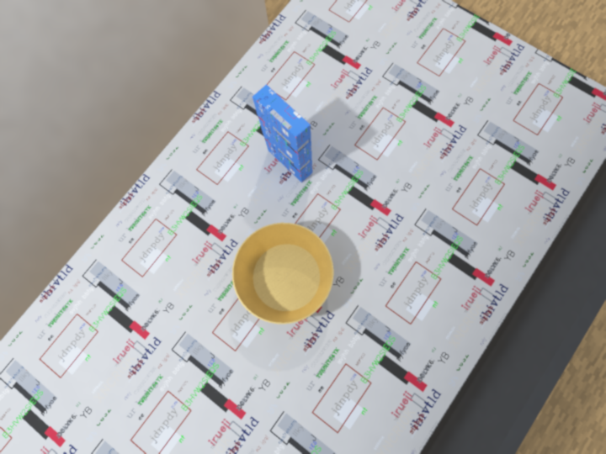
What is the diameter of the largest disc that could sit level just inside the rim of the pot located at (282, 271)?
16.1 cm
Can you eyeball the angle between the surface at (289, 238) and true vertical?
17 deg
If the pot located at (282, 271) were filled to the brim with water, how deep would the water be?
8.0 cm
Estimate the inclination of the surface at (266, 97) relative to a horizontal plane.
0 deg
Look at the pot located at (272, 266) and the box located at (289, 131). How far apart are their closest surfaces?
10.1 cm
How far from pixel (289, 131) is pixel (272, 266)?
26.2 cm
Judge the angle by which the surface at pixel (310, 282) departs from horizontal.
0 deg
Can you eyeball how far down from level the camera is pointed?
77 deg
